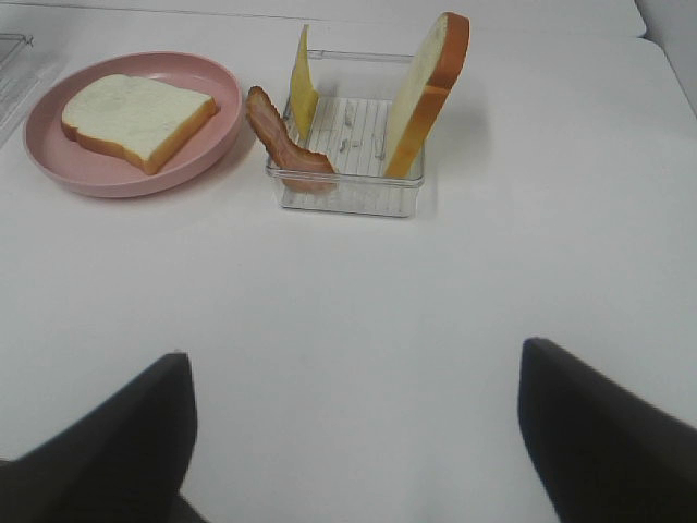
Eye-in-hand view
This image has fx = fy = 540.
**quick check: the yellow cheese slice left or right of the tool tip**
Left.

**If the gripper moves 90 centimeters in the direction it points, is it still short of the yellow cheese slice, or not? (yes/no)**
No.

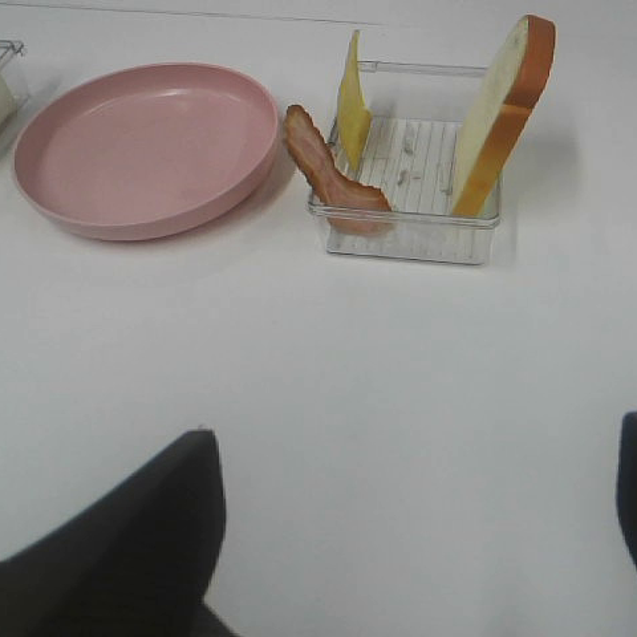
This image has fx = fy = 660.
**quick check: the yellow cheese slice seen at (352, 116) left or right of the tool tip**
Left.

**If the gripper moves 20 centimeters in the direction it points, is it still short of the yellow cheese slice seen at (352, 116), or not? (yes/no)**
Yes.

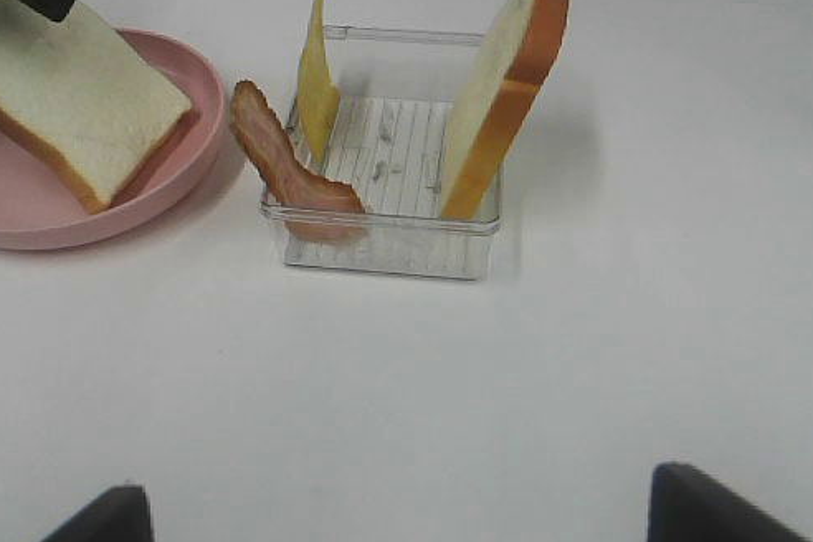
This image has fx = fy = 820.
**quick check: the yellow cheese slice left or right of the tool tip**
Left.

**If the gripper moves 20 centimeters in the direction it points, is it still short of the yellow cheese slice, or not? (yes/no)**
Yes.

